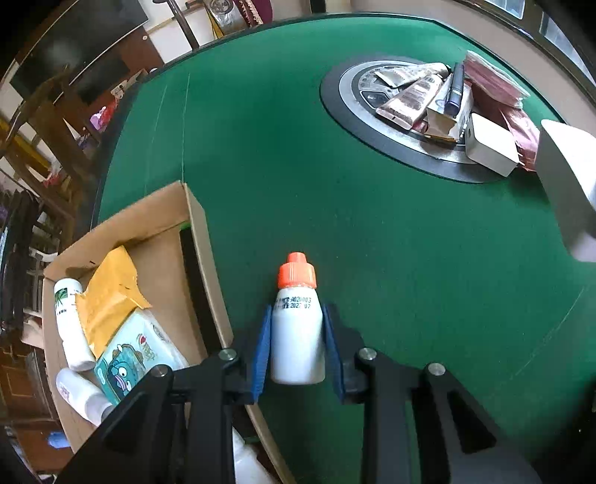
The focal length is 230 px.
At which pixel can you see a blue cartoon pack, and how far away, in millimeters?
Answer: (x=138, y=350), 114 mm
In this picture, how far from the camera is the yellow packet? (in millimeters) No need to be exact.
Answer: 121
Find an orange cap. Give the pixel, then the depth in millimeters.
Answer: (x=297, y=275), 120 mm
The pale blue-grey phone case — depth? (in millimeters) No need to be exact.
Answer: not in view
distance camera the point at (x=232, y=129)
(in millimeters) No need to be exact.
Answer: 198
